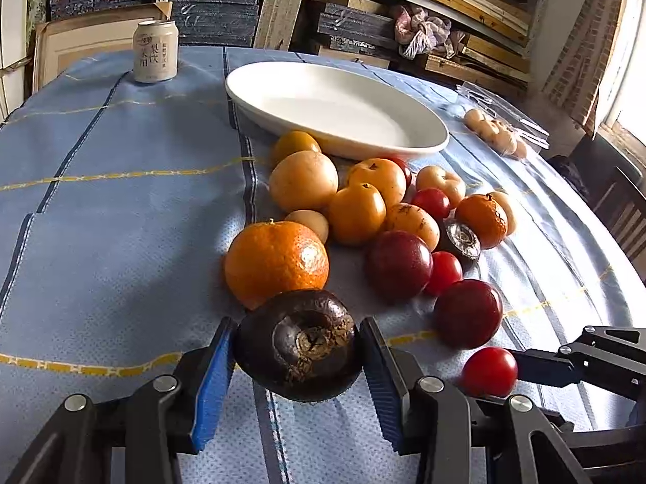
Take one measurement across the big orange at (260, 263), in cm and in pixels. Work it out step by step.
Actual span ≈ 4.9 cm
Opposite edges: (224, 275), (324, 244)
Span in pixels = √((324 − 224)² + (275 − 244)²) = 105 px
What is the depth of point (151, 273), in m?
0.159
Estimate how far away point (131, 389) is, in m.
0.114
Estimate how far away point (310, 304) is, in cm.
11.5
